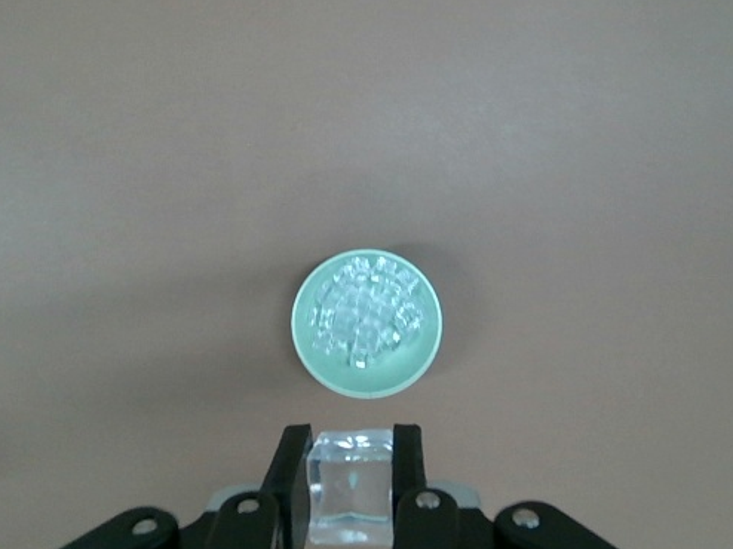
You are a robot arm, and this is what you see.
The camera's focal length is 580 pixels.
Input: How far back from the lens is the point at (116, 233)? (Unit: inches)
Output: 22.3
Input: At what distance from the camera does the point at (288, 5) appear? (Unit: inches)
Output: 20.8
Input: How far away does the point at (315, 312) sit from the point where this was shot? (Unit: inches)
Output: 21.2
